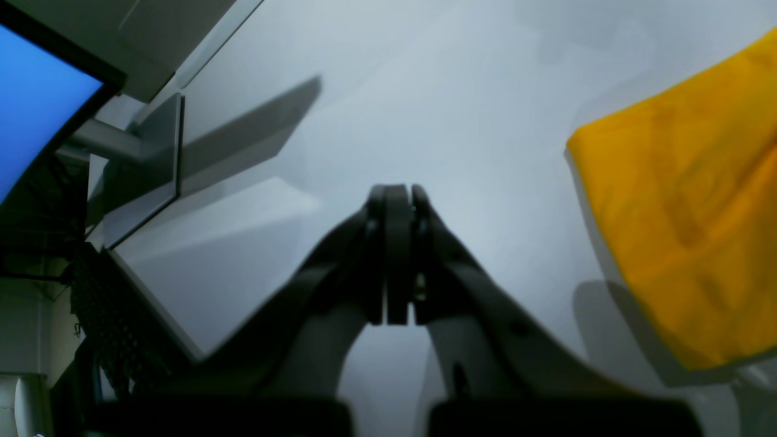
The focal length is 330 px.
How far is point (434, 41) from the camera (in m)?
0.326
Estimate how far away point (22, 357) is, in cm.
279.8
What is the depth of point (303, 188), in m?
0.384
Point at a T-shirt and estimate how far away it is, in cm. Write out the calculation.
Location: (685, 230)
Opposite edges: (672, 87), (769, 349)
Span in the image = sqrt((769 - 672)^2 + (349 - 87)^2) = 279 px
True span: about 15.2 cm
Distance = focal length * true span / span in the image = 330 * 15.2 / 279 = 18.0 cm
